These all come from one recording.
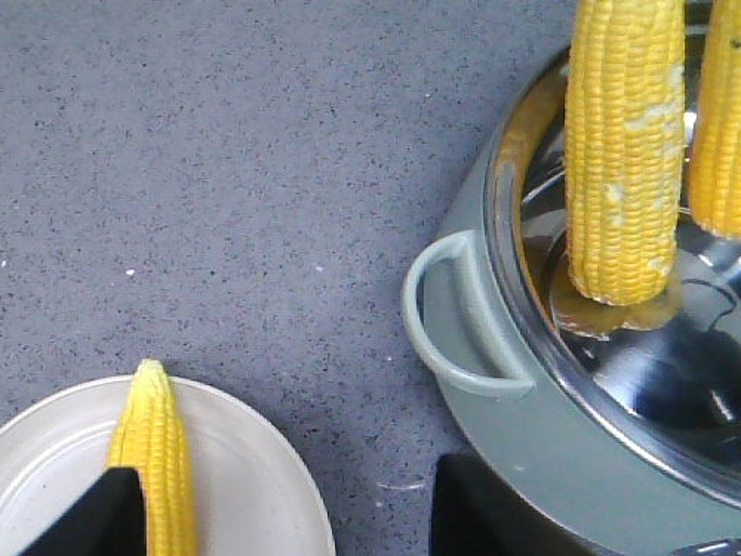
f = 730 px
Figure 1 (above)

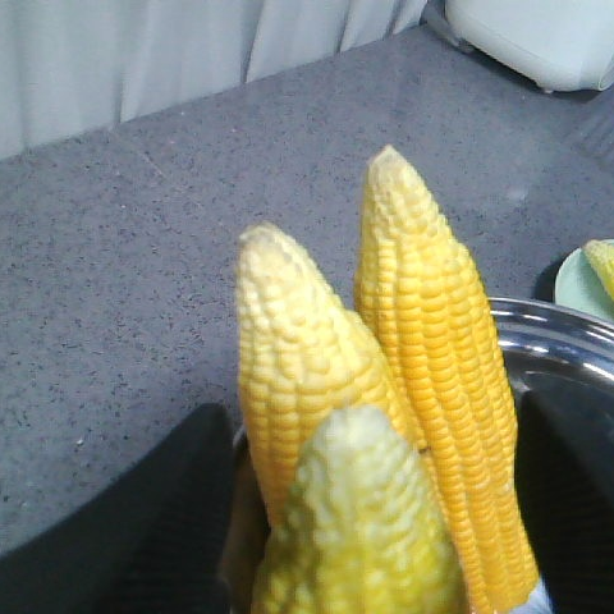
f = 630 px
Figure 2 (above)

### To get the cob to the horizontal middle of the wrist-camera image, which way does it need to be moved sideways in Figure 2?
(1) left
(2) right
(1) left

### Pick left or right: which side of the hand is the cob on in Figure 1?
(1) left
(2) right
(2) right

